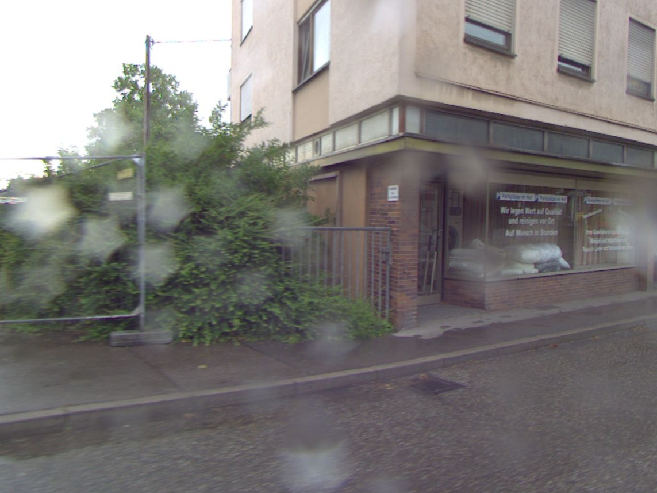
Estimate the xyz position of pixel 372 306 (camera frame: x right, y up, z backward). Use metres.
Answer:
(0.56, -0.76, -7.58)

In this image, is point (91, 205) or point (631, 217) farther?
point (631, 217)

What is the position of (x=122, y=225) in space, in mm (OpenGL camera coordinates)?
(-2586, 249, -6845)

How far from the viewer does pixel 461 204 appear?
496 inches

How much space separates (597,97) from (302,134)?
5802 mm

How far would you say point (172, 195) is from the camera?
23.0ft

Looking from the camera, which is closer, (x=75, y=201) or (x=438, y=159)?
(x=75, y=201)

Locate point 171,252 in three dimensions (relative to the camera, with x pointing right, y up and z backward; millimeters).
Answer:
(-1954, -80, -6841)

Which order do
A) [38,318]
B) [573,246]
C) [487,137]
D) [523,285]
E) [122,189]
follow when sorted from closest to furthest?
[122,189], [38,318], [487,137], [523,285], [573,246]

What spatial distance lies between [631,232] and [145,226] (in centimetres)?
1093

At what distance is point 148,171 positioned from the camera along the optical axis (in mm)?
7376

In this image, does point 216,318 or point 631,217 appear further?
point 631,217

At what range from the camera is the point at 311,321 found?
7.26 meters

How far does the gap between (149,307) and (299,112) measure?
6.05m

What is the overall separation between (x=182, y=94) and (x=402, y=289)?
459cm

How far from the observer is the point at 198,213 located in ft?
23.2

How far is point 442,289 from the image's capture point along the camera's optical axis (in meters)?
9.95

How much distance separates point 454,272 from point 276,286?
12.7 ft

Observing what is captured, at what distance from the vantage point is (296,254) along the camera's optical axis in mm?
7526

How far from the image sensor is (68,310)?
6.99 metres

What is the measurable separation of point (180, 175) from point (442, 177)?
4694 mm

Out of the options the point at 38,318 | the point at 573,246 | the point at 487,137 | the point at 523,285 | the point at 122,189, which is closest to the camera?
the point at 122,189

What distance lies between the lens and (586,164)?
33.7ft
